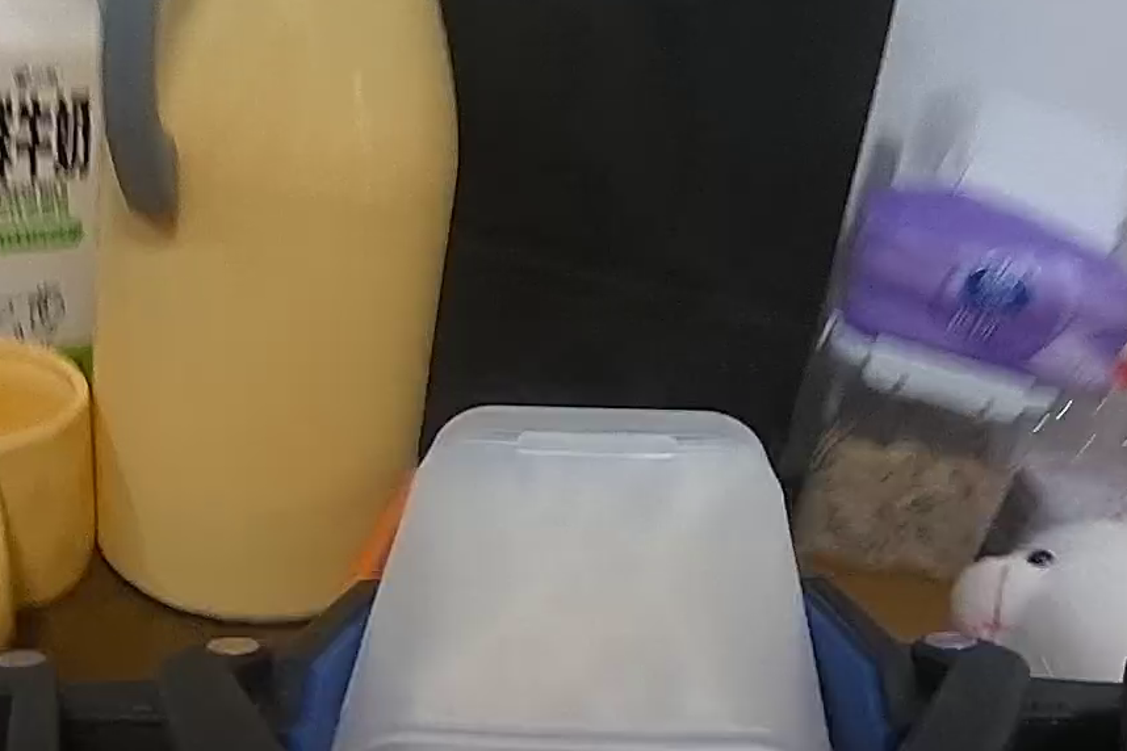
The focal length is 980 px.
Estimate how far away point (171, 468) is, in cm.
33.8
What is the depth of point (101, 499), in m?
0.36
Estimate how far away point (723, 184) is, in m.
0.45
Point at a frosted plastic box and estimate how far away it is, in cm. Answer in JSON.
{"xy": [583, 637], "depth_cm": 11.1}
